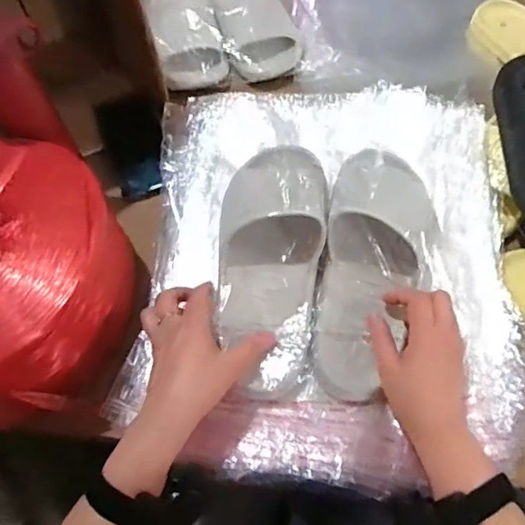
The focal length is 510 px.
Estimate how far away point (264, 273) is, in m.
0.480
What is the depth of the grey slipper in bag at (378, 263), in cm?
50.8
